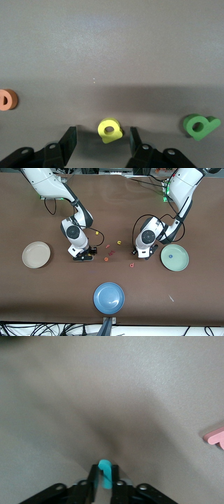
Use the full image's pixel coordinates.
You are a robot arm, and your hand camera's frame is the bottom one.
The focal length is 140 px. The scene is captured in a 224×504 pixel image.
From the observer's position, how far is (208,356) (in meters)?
0.120

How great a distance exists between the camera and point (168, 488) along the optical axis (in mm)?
154

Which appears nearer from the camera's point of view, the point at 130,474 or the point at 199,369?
the point at 199,369

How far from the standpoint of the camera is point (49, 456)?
0.165 metres

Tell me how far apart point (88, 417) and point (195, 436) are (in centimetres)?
11.4

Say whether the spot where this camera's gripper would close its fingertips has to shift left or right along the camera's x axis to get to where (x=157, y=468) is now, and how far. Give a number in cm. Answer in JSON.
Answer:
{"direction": "right", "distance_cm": 6.0}

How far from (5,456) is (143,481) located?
0.176 m

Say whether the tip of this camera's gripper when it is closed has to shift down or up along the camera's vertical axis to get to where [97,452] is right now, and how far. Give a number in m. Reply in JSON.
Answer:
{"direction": "up", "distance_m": 0.027}

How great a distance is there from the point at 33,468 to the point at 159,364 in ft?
0.623

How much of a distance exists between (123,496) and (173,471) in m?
0.081

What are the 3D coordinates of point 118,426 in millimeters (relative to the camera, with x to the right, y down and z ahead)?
(6, 5, 145)

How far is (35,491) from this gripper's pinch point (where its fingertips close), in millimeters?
100

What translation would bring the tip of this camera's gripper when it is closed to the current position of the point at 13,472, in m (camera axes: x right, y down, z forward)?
(-0.122, 0.004, 0.013)

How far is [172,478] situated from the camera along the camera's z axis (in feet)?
0.493

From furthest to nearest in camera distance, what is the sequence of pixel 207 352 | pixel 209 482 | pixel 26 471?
pixel 26 471 > pixel 209 482 > pixel 207 352

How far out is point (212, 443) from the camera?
0.130m

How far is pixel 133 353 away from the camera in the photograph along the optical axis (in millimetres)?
127

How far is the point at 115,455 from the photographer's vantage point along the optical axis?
0.504 ft

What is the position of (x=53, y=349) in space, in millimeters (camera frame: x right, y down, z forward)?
(-60, -72, 136)

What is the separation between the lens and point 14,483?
0.596 ft

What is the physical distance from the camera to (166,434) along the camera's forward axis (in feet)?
0.461

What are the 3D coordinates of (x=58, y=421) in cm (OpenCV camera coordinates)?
(-6.2, -0.1, 15.3)

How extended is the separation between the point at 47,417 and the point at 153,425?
0.385 ft

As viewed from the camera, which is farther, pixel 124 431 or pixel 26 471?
pixel 26 471

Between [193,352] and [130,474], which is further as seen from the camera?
[130,474]

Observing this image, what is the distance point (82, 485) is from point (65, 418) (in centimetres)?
7.4

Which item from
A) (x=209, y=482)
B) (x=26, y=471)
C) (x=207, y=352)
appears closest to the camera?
(x=207, y=352)
